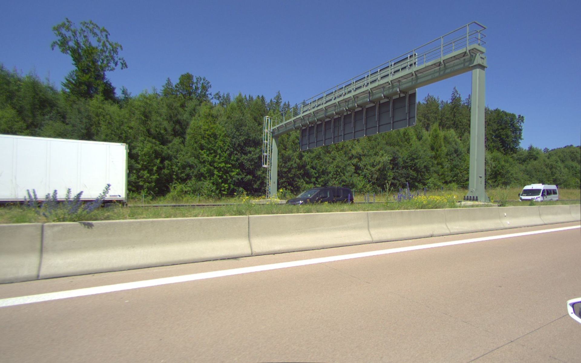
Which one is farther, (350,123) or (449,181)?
(449,181)

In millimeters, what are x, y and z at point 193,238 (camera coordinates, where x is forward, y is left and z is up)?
(5797, 1927, -1020)

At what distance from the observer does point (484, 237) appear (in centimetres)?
883

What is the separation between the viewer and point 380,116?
19.0 metres

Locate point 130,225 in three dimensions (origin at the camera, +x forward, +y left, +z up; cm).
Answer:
(535, 291, -73)

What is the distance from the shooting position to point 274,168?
3076cm

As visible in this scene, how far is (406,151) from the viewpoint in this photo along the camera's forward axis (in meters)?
52.6

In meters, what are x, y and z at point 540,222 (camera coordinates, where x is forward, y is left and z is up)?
(12.91, -10.73, -1.62)

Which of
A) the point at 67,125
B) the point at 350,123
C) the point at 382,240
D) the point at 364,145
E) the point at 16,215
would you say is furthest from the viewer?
the point at 364,145

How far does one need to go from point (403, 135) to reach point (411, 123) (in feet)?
142

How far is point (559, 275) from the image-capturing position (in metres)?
5.16

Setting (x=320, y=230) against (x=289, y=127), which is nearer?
(x=320, y=230)

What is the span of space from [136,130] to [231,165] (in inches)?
460

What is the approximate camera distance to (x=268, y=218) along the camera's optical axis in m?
6.77

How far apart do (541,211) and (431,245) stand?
10379 millimetres

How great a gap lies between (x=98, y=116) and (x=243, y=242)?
34659mm

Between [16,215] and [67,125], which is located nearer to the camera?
[16,215]

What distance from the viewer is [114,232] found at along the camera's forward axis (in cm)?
524

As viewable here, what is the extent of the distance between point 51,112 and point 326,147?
35.5m

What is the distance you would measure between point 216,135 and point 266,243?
1303 inches

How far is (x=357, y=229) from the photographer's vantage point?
8061 mm

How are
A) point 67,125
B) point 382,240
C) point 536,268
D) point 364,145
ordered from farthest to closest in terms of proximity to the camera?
point 364,145 > point 67,125 > point 382,240 > point 536,268

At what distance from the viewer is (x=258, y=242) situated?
6.44 m
